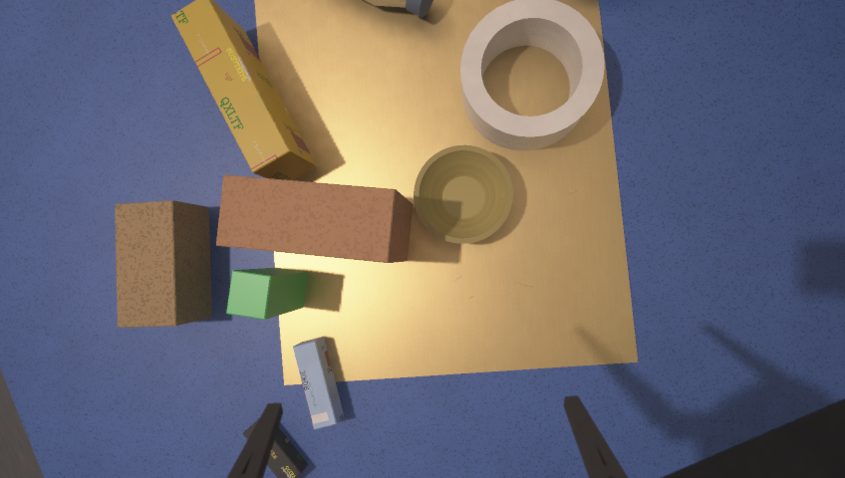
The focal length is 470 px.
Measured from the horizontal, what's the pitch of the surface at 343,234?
0 degrees
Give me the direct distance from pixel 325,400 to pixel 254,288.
12 cm
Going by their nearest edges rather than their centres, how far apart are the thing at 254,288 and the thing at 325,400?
3 cm
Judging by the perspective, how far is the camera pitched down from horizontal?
84 degrees
